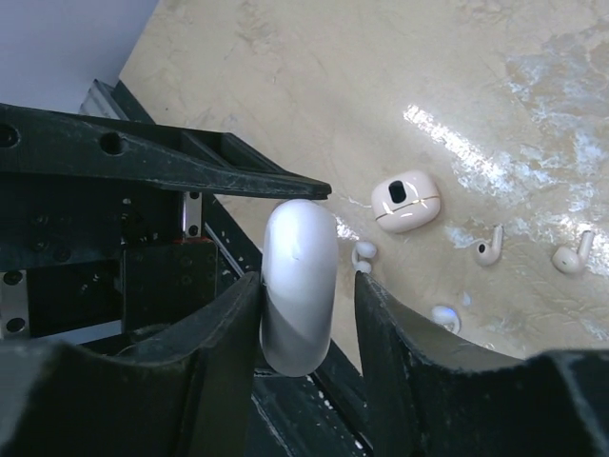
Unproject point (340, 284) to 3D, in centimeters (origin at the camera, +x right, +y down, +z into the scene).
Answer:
(2.5, 4.5, 34.0)

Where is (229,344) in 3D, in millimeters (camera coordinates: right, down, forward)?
(-18, 24, 82)

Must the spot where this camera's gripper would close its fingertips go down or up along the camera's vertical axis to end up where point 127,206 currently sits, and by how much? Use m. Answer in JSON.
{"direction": "up", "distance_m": 0.031}

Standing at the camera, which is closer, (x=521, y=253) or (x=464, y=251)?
(x=521, y=253)

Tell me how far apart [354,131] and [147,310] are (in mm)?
245

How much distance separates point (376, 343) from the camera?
0.293ft

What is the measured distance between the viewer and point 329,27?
0.377 meters

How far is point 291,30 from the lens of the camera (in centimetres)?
40.3

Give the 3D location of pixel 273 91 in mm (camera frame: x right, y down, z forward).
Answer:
(-42, -155, 407)

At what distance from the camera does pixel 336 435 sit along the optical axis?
322 millimetres

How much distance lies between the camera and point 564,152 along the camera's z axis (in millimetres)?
259

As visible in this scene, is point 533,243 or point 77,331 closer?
point 77,331

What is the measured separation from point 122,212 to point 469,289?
0.240 m

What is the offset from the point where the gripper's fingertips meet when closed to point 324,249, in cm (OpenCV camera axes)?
(0.5, -1.3, -2.2)

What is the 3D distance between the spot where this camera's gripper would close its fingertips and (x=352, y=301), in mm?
190

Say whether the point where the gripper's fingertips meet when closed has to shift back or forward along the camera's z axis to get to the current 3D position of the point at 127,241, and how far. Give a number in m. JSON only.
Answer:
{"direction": "forward", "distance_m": 0.026}

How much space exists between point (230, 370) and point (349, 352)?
0.261 metres

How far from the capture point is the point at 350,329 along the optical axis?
329 mm

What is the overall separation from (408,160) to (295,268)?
0.226m

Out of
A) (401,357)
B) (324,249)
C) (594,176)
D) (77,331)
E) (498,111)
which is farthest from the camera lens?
(498,111)

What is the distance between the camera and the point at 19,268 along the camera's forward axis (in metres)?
0.141

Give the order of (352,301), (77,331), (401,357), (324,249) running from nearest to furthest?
1. (401,357)
2. (324,249)
3. (77,331)
4. (352,301)

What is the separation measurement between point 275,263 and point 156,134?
0.289 feet

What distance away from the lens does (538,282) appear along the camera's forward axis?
0.850 ft

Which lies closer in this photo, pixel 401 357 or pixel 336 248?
pixel 401 357

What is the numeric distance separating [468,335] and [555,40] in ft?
0.741

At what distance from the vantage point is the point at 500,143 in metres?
0.282
